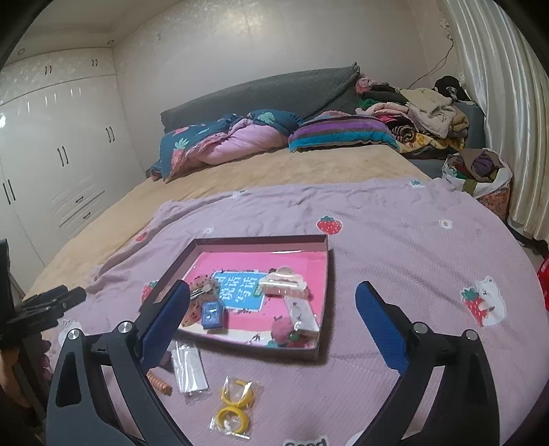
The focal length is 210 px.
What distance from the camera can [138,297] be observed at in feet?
1.225

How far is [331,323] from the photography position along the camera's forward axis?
25.7cm

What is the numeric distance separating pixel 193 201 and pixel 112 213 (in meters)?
0.781

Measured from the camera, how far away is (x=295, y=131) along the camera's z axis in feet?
3.892

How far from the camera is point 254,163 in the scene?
1.128m

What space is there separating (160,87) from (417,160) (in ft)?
9.258

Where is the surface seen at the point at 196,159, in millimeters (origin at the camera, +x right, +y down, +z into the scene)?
(-507, -441, 1284)

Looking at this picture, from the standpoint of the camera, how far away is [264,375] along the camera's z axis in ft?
0.699

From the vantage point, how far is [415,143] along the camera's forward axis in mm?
1193

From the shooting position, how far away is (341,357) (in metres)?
0.212

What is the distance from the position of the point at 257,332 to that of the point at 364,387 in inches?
6.60

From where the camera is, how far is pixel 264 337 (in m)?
0.266

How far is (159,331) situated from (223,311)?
244 mm

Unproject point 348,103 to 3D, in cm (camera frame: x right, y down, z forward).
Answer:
(71.0, -113.6, 163.5)

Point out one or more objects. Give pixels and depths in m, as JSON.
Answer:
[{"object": "small blue box", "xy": [213, 314], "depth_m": 0.285}, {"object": "pink pompom", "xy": [281, 329], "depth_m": 0.239}]

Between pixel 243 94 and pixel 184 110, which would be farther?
pixel 184 110

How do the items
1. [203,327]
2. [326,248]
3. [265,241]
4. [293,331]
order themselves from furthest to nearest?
[265,241] → [326,248] → [203,327] → [293,331]

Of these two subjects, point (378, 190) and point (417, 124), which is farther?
point (417, 124)
